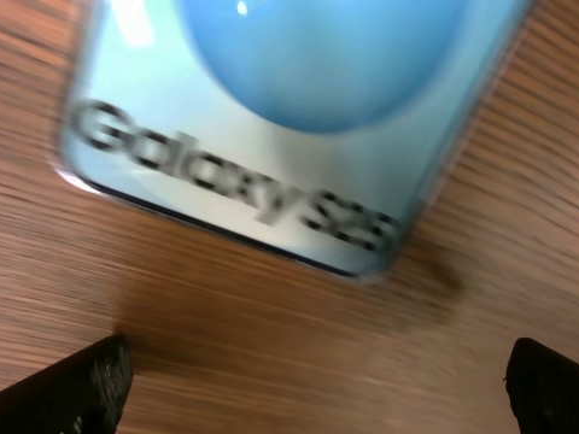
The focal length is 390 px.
[INFO] pixel column 275, row 386 camera range: 4 in
[INFO] pixel column 275, row 386 distance from pixel column 47, row 69: 4 in
[INFO] pixel column 421, row 301 → pixel column 101, row 388 length: 3 in
[INFO] d(pixel column 246, row 175, pixel column 434, row 294): 2 in
[INFO] depth reading for pixel column 47, row 69: 3 in
